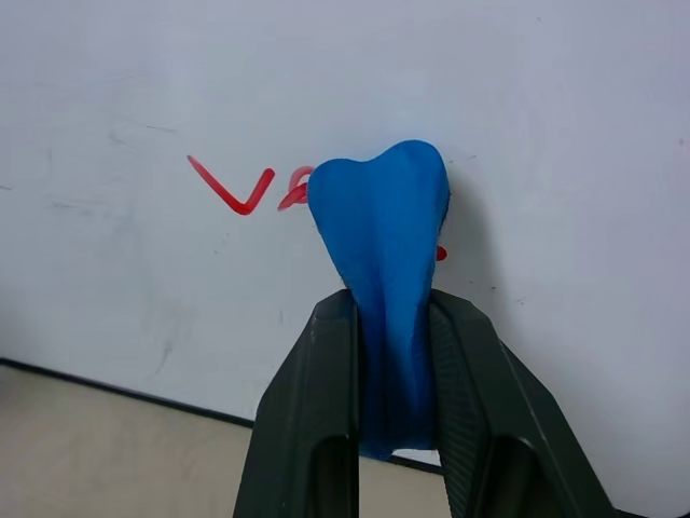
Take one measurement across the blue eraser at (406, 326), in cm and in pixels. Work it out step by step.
True size: about 6.3 cm
Edges: (371, 159), (432, 446)
Apparent size = sqrt((432 - 371)^2 + (446 - 159)^2) = 293 px
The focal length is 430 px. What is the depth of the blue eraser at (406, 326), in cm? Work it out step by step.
Distance = focal length * true size / apparent size = 430 * 6.3 / 293 = 9.2 cm
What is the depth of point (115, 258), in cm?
17.0
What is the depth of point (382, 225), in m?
0.092
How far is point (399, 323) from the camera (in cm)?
8.3
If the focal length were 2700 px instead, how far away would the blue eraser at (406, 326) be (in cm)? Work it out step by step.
Distance = focal length * true size / apparent size = 2700 * 6.3 / 293 = 58.1 cm
